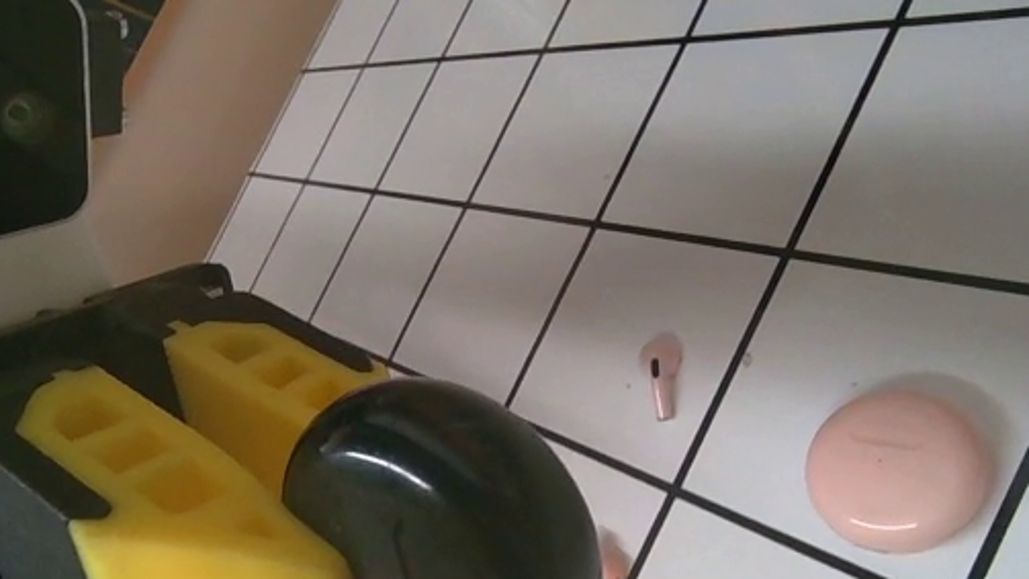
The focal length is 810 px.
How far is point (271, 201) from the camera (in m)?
0.644
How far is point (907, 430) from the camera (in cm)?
23.4
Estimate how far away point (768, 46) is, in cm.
35.0
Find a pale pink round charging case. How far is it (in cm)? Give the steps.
Location: (899, 463)
Edge pixels: (837, 532), (957, 412)
Apparent size = √((957 − 837)² + (532 − 412)²) = 170 px
True size ≈ 4.8 cm
Distance from the camera = focal length × true size ÷ apparent size = 810 × 4.8 ÷ 170 = 22.9 cm
